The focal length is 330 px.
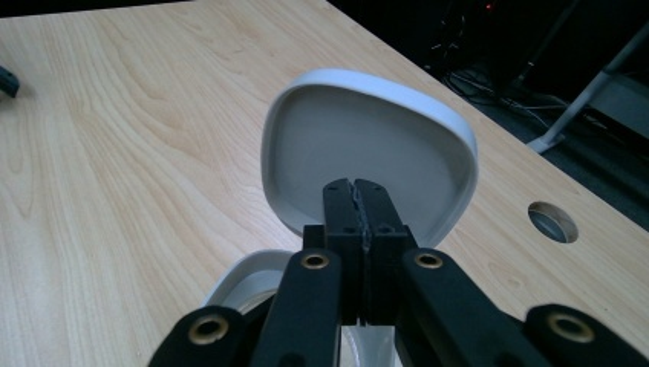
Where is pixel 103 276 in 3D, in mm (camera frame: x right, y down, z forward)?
(-151, 64, 226)

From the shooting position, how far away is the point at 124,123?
32.0cm

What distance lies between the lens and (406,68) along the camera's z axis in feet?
1.592

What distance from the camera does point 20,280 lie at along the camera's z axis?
8.49 inches

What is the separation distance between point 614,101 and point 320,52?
55.55 inches

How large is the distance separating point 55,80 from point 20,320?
25.7 cm

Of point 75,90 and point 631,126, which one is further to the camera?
point 631,126

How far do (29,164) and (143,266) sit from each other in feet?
0.471

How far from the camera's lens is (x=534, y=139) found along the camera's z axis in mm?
1572

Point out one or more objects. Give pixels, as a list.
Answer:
- lid (368, 153)

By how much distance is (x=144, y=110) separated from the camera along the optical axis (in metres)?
0.336

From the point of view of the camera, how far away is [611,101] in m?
1.301

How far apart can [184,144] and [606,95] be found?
5.329 feet

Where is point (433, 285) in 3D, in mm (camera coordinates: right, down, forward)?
(20, 19, 62)

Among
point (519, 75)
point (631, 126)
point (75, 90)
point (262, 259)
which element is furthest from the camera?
point (519, 75)

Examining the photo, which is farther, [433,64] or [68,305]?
[433,64]

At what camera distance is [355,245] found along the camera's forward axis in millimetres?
79

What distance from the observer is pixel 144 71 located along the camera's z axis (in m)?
0.378
